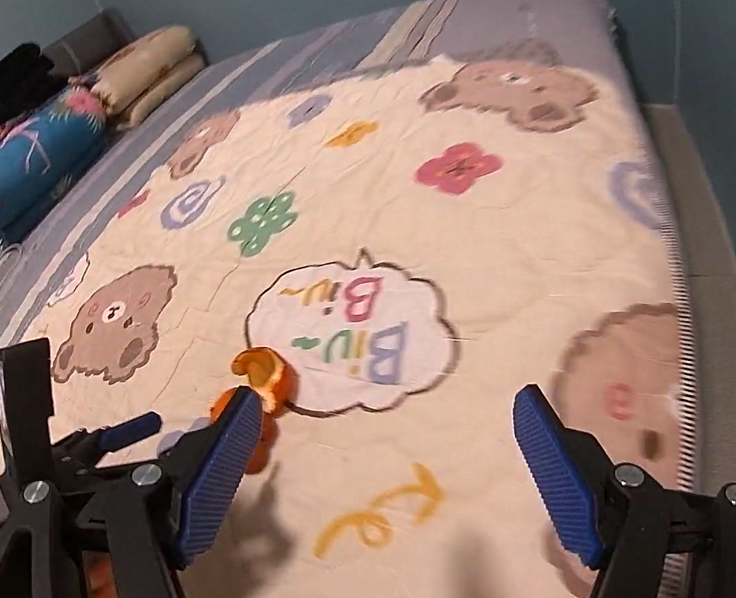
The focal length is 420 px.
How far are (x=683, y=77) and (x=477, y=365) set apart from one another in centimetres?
148.6

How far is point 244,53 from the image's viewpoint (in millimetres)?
1588

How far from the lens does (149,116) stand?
145.0 centimetres

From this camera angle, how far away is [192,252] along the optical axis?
0.49 meters

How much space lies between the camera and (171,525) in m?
0.07

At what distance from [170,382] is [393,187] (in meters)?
0.29

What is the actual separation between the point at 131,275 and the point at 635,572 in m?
0.61

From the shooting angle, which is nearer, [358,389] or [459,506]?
[459,506]

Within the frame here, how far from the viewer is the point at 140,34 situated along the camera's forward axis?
170.4 cm

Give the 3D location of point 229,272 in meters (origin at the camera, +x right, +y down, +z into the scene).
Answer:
(-0.148, -0.027, 0.429)

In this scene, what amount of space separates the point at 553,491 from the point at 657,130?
1.51 metres

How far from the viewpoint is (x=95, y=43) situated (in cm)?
158.8

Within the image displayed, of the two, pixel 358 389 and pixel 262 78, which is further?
pixel 262 78

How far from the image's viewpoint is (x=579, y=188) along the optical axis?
32.0 cm

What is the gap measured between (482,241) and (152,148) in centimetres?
111.1

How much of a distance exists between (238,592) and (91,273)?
574mm

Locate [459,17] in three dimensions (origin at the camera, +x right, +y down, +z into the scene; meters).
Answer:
(0.242, -0.768, 0.932)

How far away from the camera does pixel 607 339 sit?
0.23 meters

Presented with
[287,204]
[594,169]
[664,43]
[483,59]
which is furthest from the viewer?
[664,43]

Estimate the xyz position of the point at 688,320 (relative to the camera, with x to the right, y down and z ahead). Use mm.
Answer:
(225, 18, 230)

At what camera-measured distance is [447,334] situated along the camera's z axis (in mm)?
283

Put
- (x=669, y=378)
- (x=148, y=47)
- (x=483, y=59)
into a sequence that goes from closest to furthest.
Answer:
(x=669, y=378)
(x=483, y=59)
(x=148, y=47)

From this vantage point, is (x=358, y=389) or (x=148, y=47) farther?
(x=148, y=47)
